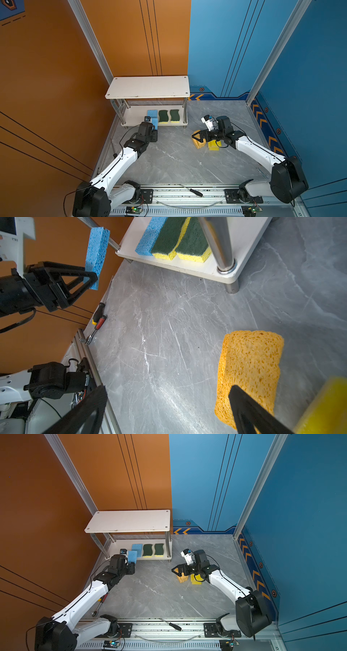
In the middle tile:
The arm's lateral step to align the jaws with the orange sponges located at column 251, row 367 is 98 mm to the right.
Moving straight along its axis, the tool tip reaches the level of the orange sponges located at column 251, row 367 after 42 mm.
